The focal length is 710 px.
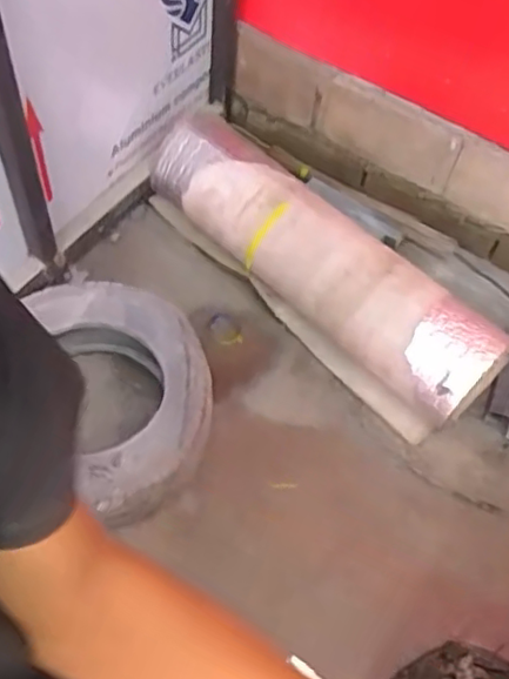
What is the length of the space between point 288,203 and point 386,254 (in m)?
0.282

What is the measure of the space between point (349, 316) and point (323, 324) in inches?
3.75

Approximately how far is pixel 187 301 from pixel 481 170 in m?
0.858

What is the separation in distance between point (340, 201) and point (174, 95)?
1.819 feet

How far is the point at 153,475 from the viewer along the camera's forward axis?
1483 mm

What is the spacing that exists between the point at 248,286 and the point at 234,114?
624 millimetres

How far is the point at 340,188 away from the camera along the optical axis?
2.193 metres

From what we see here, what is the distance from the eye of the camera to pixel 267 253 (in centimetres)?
191.0

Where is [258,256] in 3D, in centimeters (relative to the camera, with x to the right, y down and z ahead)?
(1.0, -22.2, 193.6)

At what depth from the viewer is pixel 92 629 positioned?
0.397 metres

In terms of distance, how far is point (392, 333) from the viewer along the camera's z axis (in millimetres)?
1704

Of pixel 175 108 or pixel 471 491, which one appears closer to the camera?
pixel 471 491

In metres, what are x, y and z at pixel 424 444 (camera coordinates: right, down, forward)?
(0.422, 0.260, 1.745)

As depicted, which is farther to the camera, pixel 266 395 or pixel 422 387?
pixel 266 395

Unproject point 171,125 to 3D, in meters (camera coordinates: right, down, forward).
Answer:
(-0.228, -0.585, 1.987)

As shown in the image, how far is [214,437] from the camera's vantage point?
5.947 feet

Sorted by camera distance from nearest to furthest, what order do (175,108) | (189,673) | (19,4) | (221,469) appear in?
(189,673) → (19,4) → (221,469) → (175,108)

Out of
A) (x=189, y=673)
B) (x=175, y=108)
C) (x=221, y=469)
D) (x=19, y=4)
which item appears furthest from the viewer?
(x=175, y=108)

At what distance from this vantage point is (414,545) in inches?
64.74

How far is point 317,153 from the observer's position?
7.331 feet

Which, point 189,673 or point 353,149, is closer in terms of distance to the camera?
point 189,673

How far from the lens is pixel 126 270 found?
6.684ft

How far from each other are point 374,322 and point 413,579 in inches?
23.92
